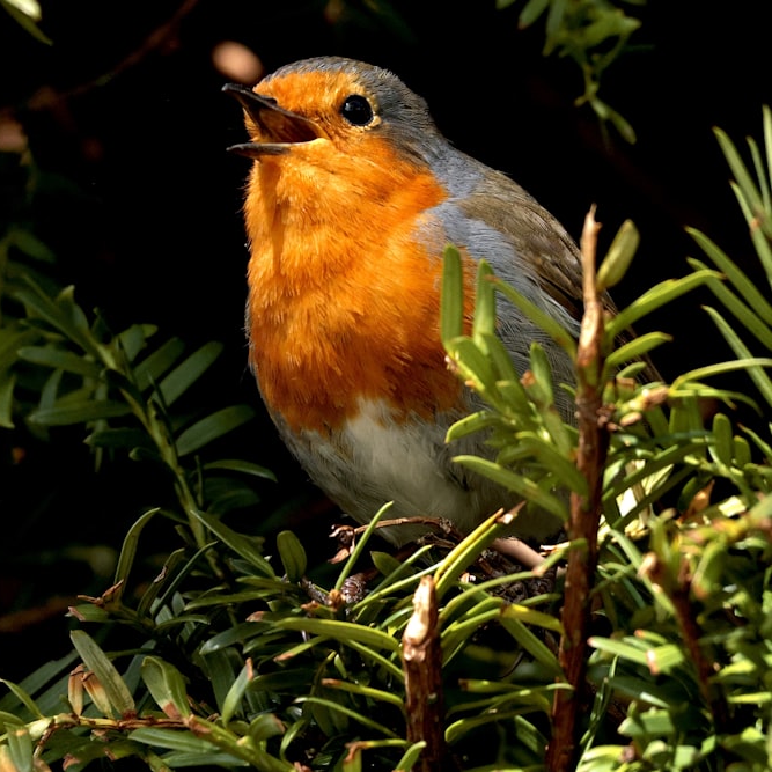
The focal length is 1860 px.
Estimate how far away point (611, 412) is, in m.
0.325
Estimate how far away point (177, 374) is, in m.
0.489
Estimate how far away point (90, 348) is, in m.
0.470
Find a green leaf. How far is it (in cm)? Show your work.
Position in the image: (515, 484)
Endpoints: (455, 456), (567, 512)
Size in pixels = sqrt((567 - 455)^2 + (512 - 456)^2) = 125 px
Actual size ≈ 2.2 cm
Depth = focal length * actual size / size in pixels = 1860 * 2.2 / 125 = 32.7 cm
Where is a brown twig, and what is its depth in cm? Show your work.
Position in the image: (688, 631)
Endpoints: (653, 552), (725, 730)
Size in pixels = sqrt((725 - 653)^2 + (730 - 552)^2) = 192 px
Actual size ≈ 3.4 cm
Depth = focal length * actual size / size in pixels = 1860 * 3.4 / 192 = 32.9 cm
